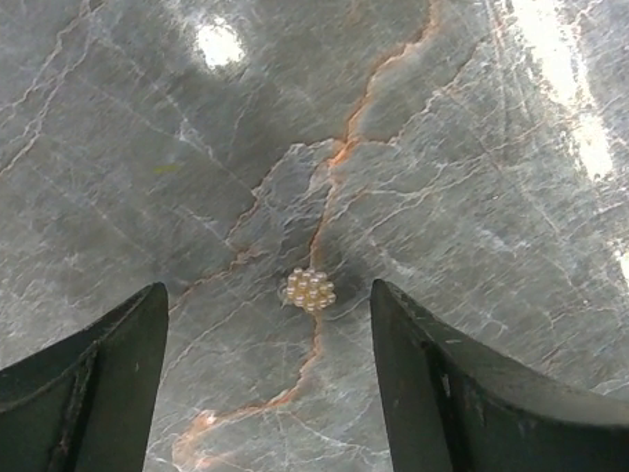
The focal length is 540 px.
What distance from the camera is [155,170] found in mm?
140

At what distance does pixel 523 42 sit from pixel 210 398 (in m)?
0.134

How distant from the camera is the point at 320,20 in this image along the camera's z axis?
12.7 centimetres

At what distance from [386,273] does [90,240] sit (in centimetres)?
8.4

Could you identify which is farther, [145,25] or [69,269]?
[69,269]

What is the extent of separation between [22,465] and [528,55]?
0.132 m

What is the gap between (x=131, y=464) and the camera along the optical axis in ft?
0.360

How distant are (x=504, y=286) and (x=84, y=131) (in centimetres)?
12.3

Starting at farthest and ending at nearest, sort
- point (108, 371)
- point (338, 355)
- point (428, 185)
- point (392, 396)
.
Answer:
point (338, 355)
point (428, 185)
point (392, 396)
point (108, 371)

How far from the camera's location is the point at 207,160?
13.9 centimetres

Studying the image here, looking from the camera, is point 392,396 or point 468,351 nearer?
point 468,351

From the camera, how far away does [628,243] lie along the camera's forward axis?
0.509ft

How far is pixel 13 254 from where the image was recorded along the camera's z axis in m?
0.147

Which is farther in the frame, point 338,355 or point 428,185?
point 338,355

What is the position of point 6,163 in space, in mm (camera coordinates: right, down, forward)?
(-82, -19, 136)

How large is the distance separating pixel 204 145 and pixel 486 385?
0.091 meters

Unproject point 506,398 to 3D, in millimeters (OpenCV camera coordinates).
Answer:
(25, 21, 72)

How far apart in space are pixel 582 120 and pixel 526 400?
0.310ft

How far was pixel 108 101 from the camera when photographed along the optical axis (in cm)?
13.2

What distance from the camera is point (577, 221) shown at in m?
0.152

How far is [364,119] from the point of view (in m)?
0.137

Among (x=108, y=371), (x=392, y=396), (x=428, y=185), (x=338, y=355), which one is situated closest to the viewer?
(x=108, y=371)

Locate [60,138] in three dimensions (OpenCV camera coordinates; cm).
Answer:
(-6.6, -2.5, 13.5)
